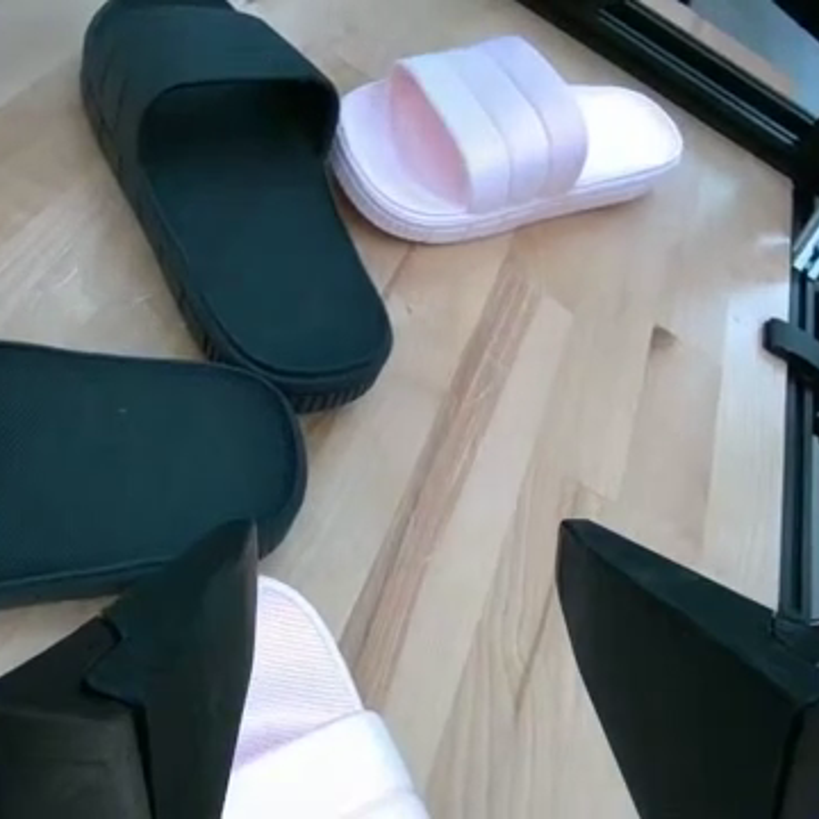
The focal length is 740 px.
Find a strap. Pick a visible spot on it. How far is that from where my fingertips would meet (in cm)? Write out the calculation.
Where the fingertips would meet: at (408, 546), depth ≈ 11.0 cm
Strap: at (164, 48), depth ≈ 29.5 cm
Forward = object depth - fingertip depth = 29.5 - 11.0 = 18.5 cm
Right of the fingertips ≈ -8.1 cm
Down from the fingertips ≈ -16.8 cm
Straight-line distance = √(forward² + right² + down²) = √(18.5² + (-8.1)² + (-16.8)²) = 26.3 cm
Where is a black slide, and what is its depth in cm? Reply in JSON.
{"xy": [267, 317], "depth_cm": 28.4}
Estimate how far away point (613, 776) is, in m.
0.27
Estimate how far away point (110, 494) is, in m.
0.23
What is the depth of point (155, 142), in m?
0.30
